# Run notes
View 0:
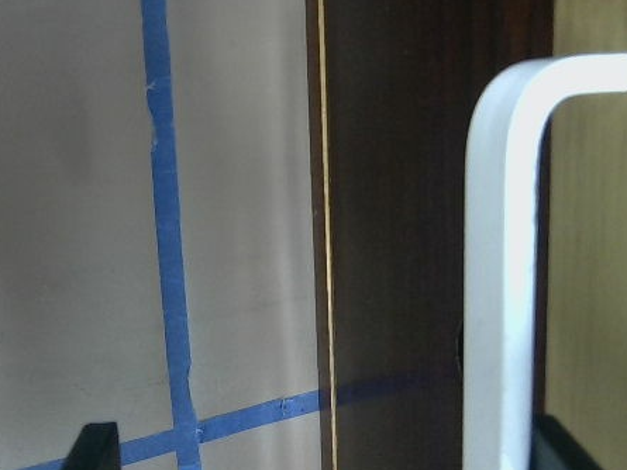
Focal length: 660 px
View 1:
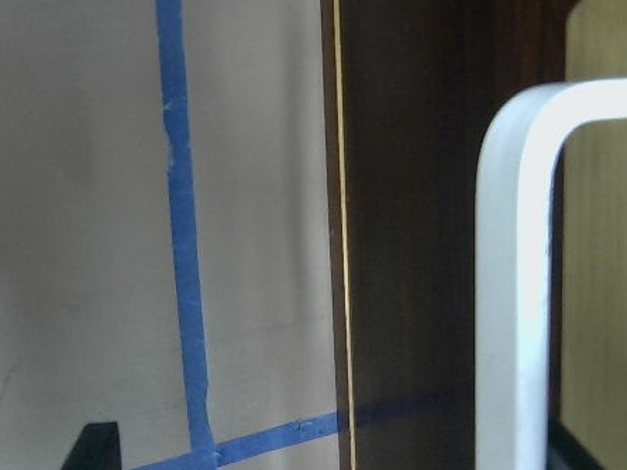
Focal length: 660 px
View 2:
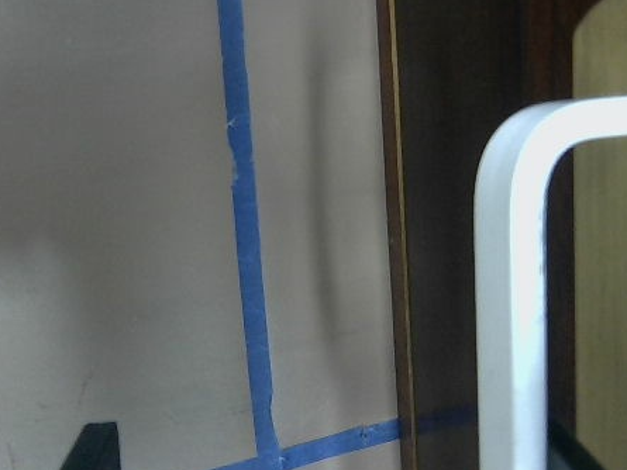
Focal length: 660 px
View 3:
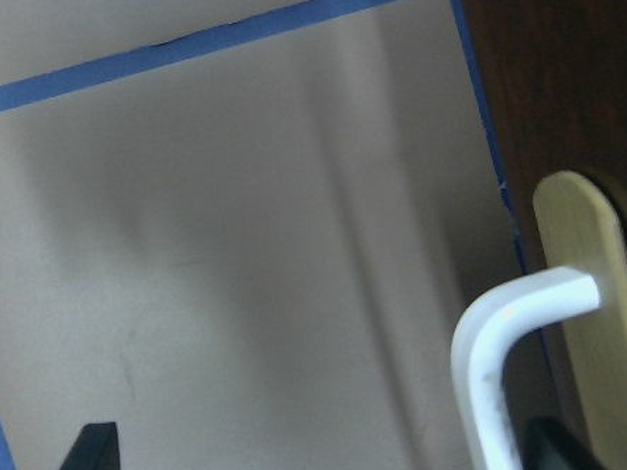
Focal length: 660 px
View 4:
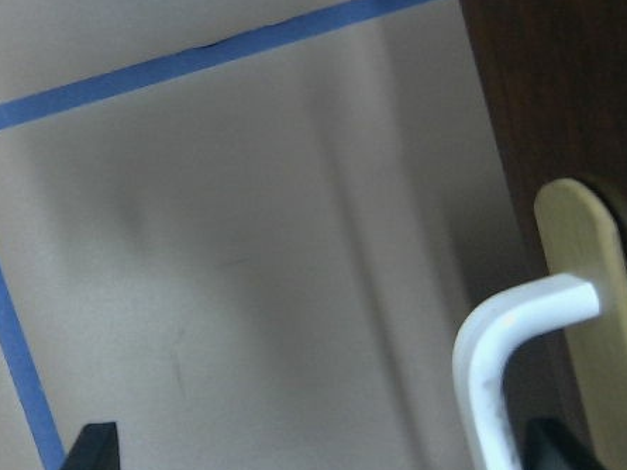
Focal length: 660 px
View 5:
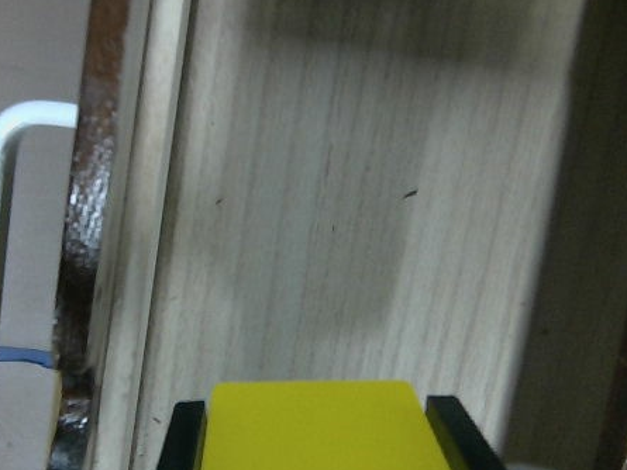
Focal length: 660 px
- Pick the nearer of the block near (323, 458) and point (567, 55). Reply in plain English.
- The block near (323, 458) is nearer the lens.
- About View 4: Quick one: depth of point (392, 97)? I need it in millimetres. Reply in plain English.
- Roughly 283 millimeters.
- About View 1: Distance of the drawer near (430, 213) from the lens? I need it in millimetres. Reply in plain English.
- It's about 222 millimeters away.
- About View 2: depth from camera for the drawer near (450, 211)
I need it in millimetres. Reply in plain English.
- Close to 254 millimeters.
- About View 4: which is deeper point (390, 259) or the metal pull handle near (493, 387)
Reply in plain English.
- I think point (390, 259).
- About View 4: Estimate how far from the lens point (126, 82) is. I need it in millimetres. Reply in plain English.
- Depth: 262 millimeters.
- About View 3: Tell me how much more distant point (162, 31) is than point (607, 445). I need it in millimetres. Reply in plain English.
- Just about 54 millimeters.
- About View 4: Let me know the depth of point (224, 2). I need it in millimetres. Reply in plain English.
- Looks like 264 millimeters.
